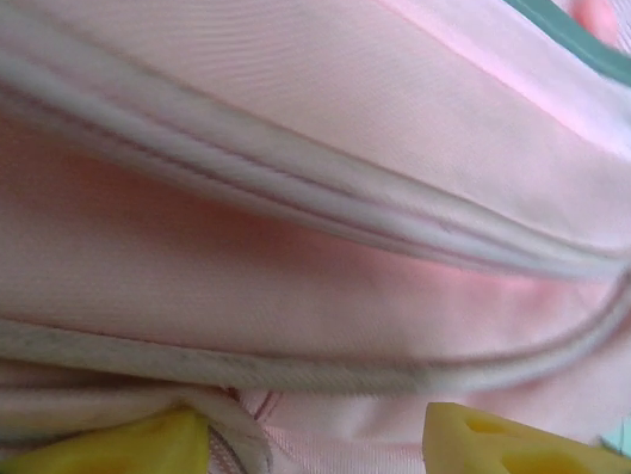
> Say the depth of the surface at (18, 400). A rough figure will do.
I'd say 0.07 meters.
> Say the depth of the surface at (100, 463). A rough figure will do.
I'd say 0.07 meters.
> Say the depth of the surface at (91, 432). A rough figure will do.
I'd say 0.08 meters.
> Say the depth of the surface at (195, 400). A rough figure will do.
I'd say 0.08 meters.
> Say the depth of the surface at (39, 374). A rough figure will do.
I'd say 0.07 meters.
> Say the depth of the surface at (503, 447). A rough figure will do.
I'd say 0.07 meters.
